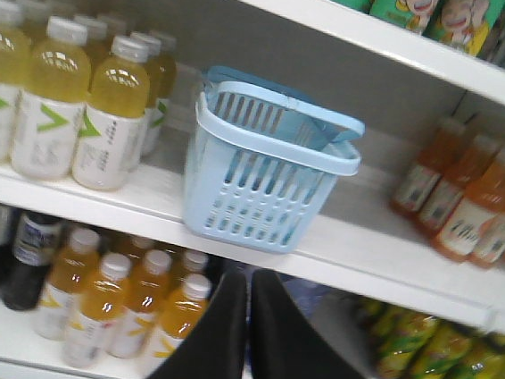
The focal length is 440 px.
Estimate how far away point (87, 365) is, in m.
0.657
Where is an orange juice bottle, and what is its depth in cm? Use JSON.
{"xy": [148, 278], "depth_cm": 65.6}
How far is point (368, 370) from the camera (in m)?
0.919
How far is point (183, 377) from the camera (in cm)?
6.9
